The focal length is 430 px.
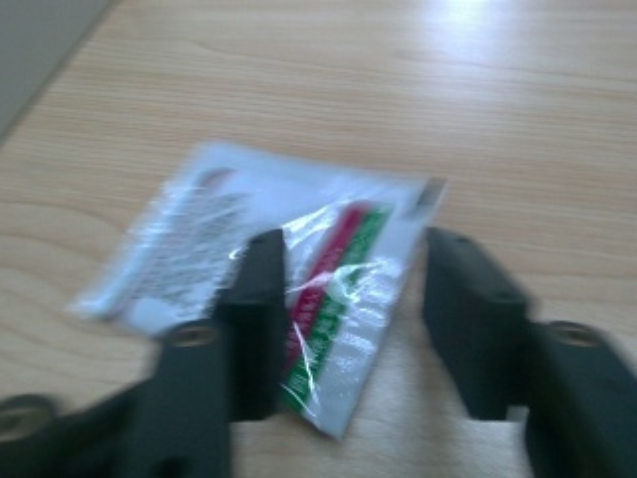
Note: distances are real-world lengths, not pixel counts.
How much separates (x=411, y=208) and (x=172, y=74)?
12.4 cm

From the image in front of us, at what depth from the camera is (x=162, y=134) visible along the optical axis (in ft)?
0.56

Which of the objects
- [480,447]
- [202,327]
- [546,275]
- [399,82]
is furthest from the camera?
[399,82]

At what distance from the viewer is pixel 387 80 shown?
0.579 ft

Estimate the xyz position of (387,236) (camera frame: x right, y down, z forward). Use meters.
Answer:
(0.020, -0.001, 0.128)

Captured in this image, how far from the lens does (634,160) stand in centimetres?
14.7

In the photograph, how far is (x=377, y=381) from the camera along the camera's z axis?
11.5cm

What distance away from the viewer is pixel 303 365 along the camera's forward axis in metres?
0.11

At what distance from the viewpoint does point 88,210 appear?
152 millimetres

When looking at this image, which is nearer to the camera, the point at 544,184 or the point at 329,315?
the point at 329,315

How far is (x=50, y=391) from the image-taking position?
4.73 inches

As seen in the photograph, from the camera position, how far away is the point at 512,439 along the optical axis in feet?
0.34

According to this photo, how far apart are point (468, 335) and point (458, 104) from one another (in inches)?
4.70

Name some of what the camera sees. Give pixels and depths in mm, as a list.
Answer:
- small packet (188, 230): 141 mm

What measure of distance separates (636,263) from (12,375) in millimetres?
184

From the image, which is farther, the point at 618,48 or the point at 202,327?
the point at 618,48

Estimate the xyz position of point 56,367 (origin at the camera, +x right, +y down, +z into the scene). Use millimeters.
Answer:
(-75, 37, 123)

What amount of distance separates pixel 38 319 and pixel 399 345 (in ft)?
0.35
